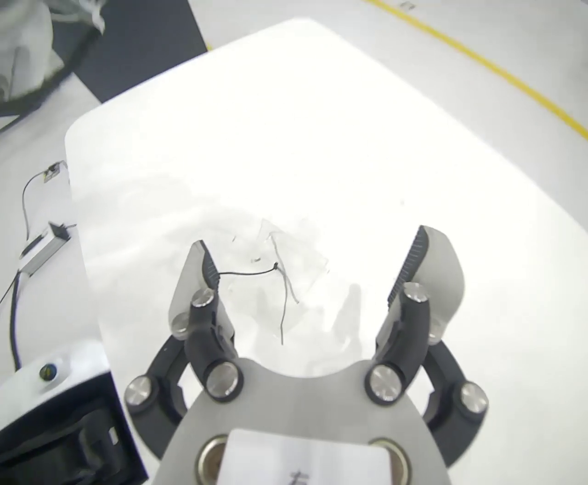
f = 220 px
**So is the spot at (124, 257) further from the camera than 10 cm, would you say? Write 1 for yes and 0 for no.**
1

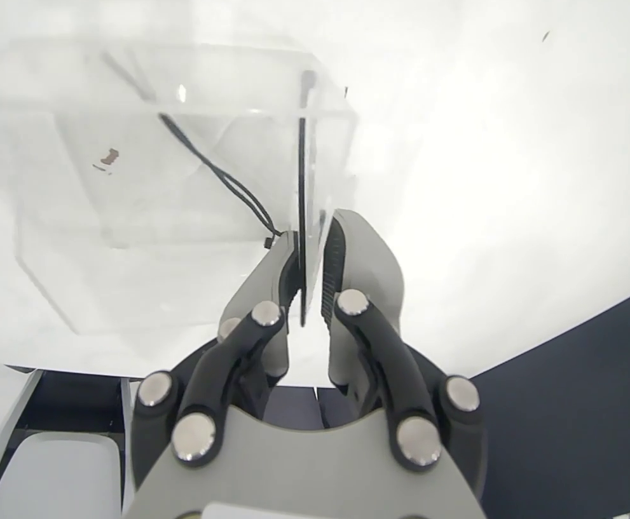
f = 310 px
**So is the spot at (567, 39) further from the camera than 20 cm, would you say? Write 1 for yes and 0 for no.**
0

